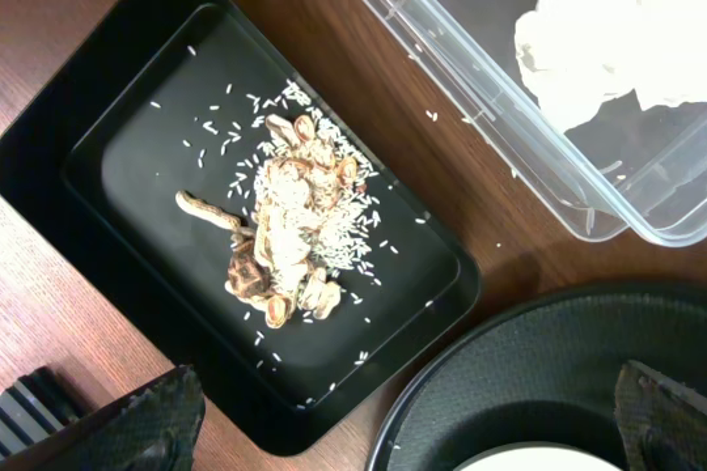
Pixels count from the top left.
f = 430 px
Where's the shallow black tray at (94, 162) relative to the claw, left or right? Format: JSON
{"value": "left"}
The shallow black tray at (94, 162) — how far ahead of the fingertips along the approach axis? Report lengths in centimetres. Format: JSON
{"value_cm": 21.4}
